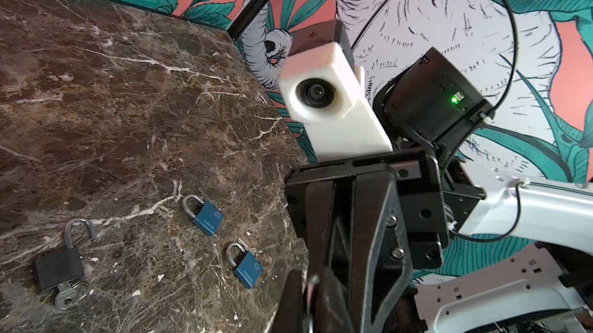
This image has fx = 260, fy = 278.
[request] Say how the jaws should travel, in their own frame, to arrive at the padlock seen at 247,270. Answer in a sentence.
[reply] The TCP reaches the padlock seen at 247,270 after a tool-frame translation of 8.6 cm to the left, 25.4 cm down and 20.0 cm forward.
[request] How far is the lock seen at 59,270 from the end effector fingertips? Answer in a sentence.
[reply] The Euclidean distance from the gripper fingertips to the lock seen at 59,270 is 28.3 cm.
